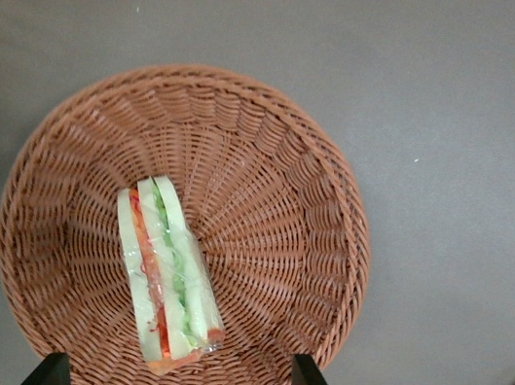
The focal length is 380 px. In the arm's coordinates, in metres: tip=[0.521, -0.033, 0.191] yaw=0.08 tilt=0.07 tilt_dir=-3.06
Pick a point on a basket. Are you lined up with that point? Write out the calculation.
Basket: at (340, 214)
Where the gripper would land: (202, 295)
Error right in the image ≈ 0.100 m
Error up in the image ≈ 0.048 m
Image right, in the arm's axes = (cos(yaw), sin(yaw)) = (cos(0.08), sin(0.08)) = (0.997, 0.080)
Image up, in the arm's axes = (-sin(yaw), cos(yaw)) = (-0.080, 0.997)
Move = error right * image right + error up * image up = 0.100 * (0.997, 0.080) + 0.048 * (-0.080, 0.997) = (0.096, 0.056) m
Target = tip + move = (0.521, -0.033) + (0.096, 0.056) = (0.617, 0.023) m
Length of the move = sqrt(0.096^2 + 0.056^2) = 0.111 m
Lined up (within 0.02 m)? 0.111 >= 0.02, so no
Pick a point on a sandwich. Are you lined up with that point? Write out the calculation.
Sandwich: at (165, 277)
Where the gripper would land: (202, 295)
Error right in the image ≈ -0.024 m
Error up in the image ≈ 0.011 m
Image right, in the arm's axes = (cos(yaw), sin(yaw)) = (cos(0.08), sin(0.08)) = (0.997, 0.080)
Image up, in the arm's axes = (-sin(yaw), cos(yaw)) = (-0.080, 0.997)
Move = error right * image right + error up * image up = -0.024 * (0.997, 0.080) + 0.011 * (-0.080, 0.997) = (-0.025, 0.009) m
Target = tip + move = (0.521, -0.033) + (-0.025, 0.009) = (0.496, -0.024) m
Length of the move = sqrt((-0.025)^2 + 0.009^2) = 0.027 m
Lined up (within 0.02 m)? 0.027 >= 0.02, so no
